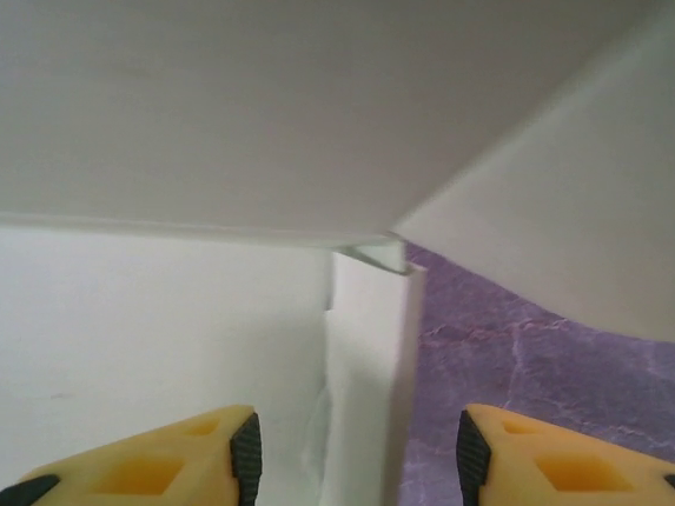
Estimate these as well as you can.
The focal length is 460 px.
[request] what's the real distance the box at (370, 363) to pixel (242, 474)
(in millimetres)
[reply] 35
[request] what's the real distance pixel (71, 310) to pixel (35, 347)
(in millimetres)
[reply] 13
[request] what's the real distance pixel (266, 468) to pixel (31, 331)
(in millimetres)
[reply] 70
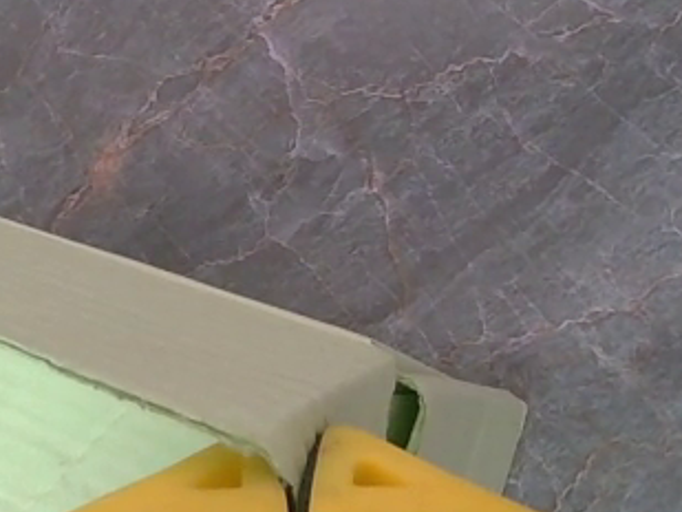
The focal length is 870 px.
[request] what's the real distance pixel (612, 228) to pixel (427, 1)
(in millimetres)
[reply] 78
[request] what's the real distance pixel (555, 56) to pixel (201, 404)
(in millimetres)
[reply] 153
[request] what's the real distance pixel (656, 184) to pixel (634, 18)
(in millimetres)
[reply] 42
